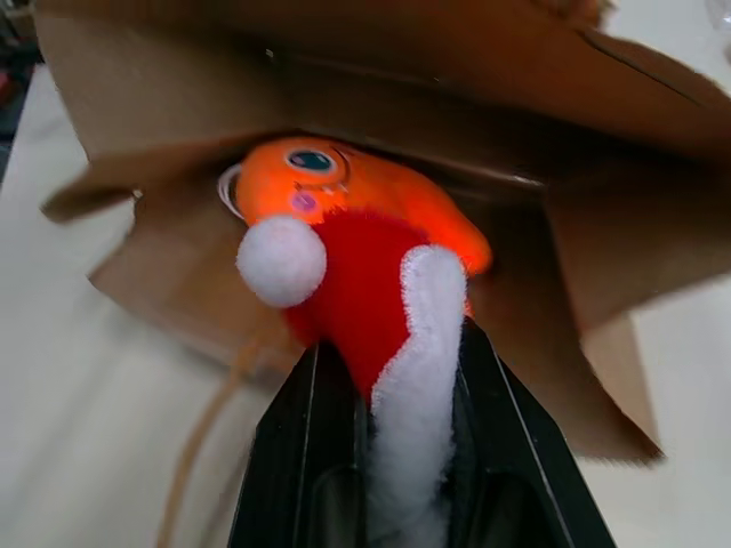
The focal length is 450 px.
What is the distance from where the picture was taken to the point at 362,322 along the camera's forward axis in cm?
6.8

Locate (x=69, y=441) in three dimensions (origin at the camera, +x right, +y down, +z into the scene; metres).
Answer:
(-0.113, 0.066, 0.173)

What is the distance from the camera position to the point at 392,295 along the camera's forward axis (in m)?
0.07

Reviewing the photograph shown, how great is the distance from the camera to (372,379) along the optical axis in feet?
0.20

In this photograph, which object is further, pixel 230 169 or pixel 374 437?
pixel 230 169

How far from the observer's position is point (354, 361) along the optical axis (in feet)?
0.22

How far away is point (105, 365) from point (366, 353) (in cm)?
16.4

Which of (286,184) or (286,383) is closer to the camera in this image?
(286,383)

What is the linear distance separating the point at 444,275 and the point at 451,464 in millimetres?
28

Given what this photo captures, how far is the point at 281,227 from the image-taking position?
0.08 metres

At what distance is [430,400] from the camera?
61mm

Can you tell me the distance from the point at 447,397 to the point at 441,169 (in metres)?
0.17

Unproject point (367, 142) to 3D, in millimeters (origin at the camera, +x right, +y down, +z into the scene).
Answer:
(4, -63, 218)

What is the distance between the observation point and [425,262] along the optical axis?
0.07m

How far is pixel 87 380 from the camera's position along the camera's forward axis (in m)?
0.18

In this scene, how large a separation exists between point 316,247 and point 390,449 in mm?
35

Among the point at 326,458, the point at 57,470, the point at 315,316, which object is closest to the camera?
the point at 326,458

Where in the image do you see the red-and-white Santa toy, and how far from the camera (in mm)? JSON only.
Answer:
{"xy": [377, 296], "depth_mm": 69}
